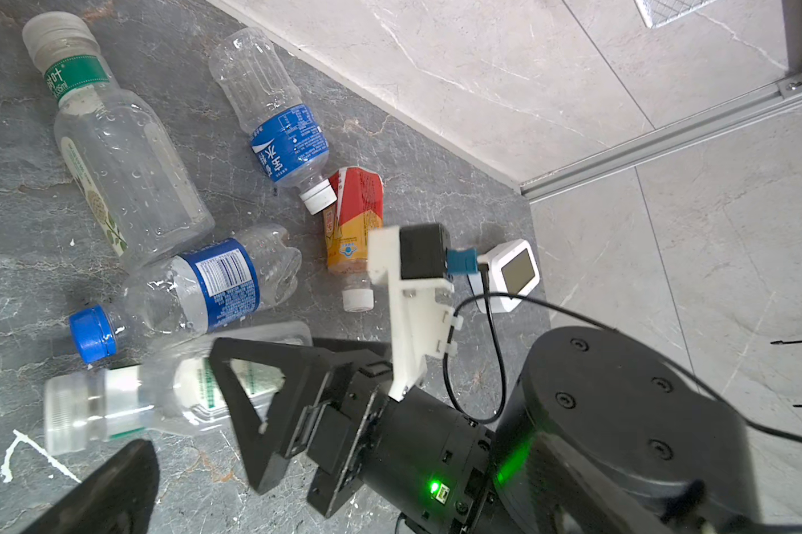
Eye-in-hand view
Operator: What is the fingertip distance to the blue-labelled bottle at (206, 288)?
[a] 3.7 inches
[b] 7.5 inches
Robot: [b]
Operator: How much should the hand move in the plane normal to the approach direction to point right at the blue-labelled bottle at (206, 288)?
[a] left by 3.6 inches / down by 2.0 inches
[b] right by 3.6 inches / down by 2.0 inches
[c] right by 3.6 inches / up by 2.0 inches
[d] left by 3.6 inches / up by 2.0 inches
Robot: [a]
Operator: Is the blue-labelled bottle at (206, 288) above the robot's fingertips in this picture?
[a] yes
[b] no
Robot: [a]
